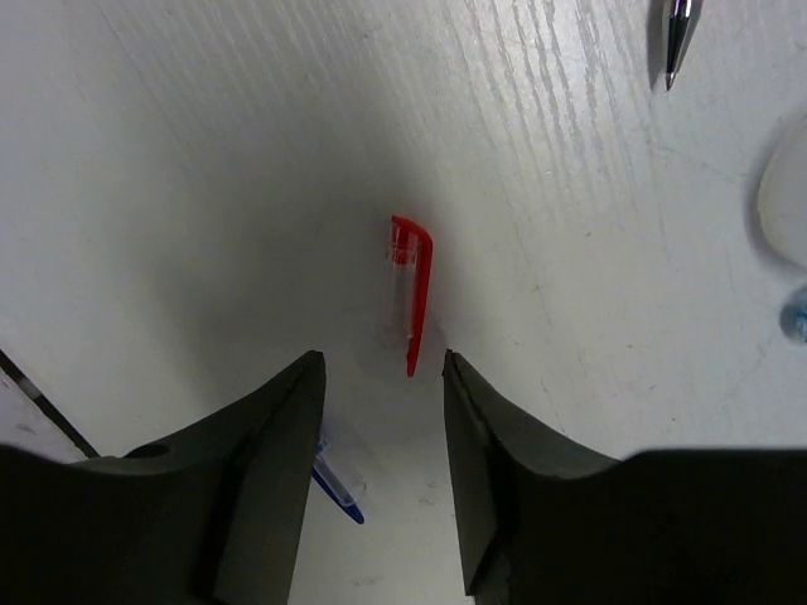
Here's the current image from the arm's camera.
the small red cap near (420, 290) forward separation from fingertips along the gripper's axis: 0.016 meters.
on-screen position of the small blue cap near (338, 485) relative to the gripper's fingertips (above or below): Below.
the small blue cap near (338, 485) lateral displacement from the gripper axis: Left by 0.018 meters.
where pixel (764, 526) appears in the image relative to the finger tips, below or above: Below.
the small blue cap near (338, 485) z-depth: 0.182 meters.
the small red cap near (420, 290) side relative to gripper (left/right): Right.
